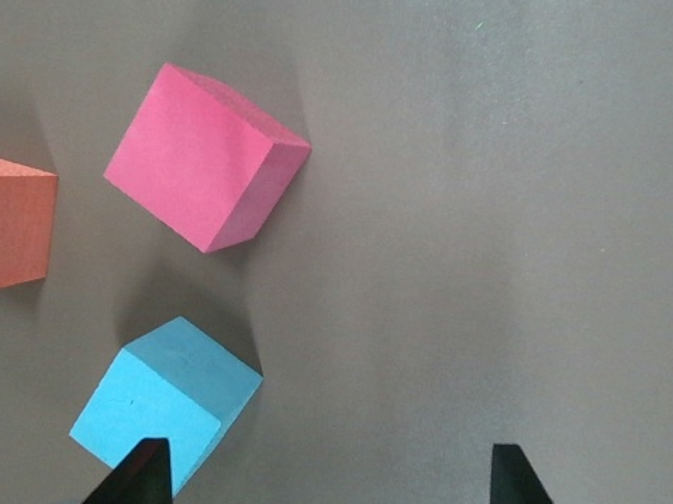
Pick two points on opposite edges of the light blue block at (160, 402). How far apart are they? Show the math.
Actual size ≈ 6.4 cm
Endpoints: (109, 364), (215, 444)
Size in the image = sqrt((215 - 109)^2 + (444 - 364)^2) = 133 px
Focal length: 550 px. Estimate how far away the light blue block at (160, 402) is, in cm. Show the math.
Depth = focal length * actual size / size in the image = 550 * 6.4 / 133 = 26.5 cm
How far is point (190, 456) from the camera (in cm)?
26.3
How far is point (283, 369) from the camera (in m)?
0.312
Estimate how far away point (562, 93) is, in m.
0.265
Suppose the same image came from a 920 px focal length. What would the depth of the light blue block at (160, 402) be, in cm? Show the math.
Depth = focal length * actual size / size in the image = 920 * 6.4 / 133 = 44.3 cm
